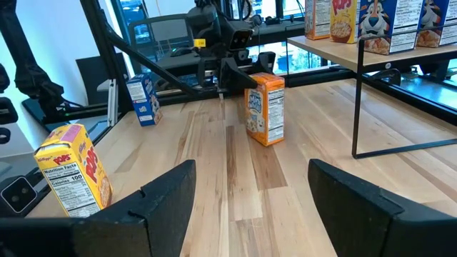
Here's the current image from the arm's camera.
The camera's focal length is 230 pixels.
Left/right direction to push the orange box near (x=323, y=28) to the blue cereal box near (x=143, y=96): left.
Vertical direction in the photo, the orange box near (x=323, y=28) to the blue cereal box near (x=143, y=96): down.
